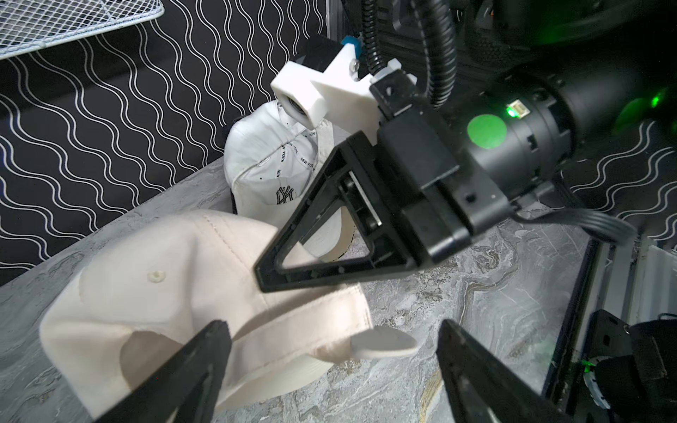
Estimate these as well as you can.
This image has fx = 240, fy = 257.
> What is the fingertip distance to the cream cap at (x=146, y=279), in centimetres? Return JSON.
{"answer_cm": 10.9}
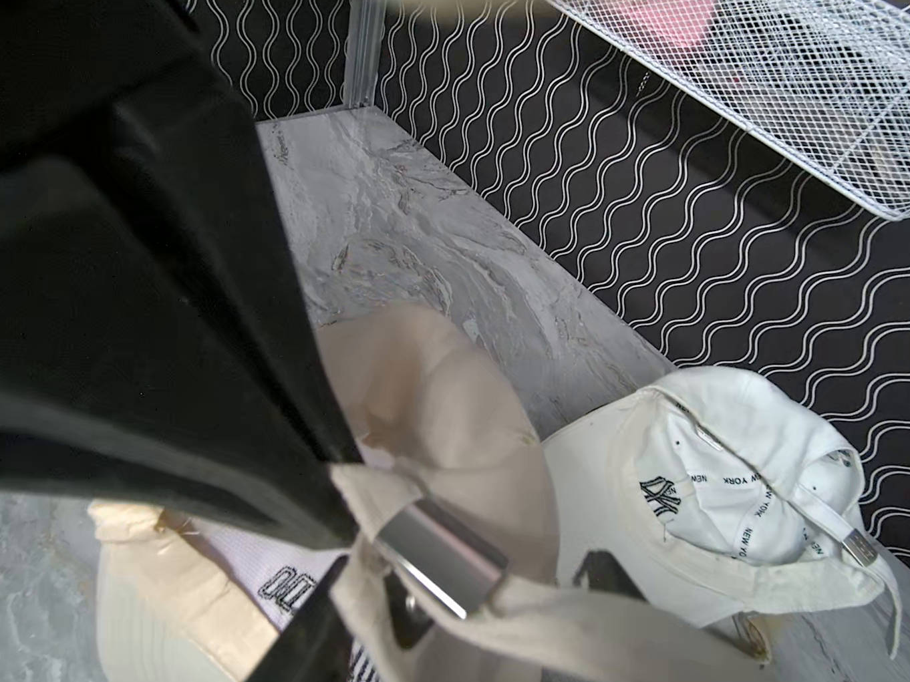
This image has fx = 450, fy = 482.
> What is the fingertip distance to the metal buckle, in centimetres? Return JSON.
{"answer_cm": 2.3}
